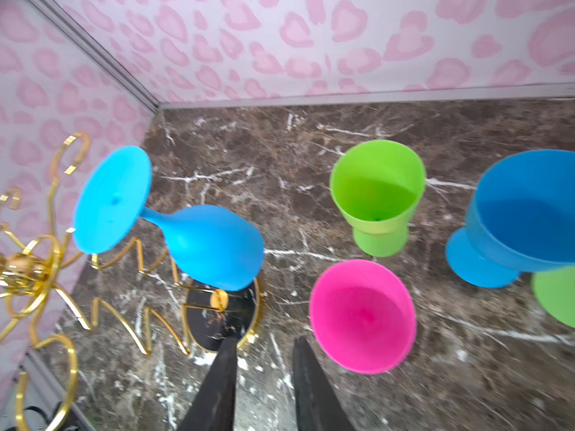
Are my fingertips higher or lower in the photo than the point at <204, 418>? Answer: The fingertips are higher in the photo.
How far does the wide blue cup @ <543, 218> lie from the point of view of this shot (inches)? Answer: Depth: 8.8 inches.
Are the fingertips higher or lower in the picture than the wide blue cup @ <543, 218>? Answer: The fingertips are lower in the picture.
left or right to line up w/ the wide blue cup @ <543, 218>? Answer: Right, no doubt.
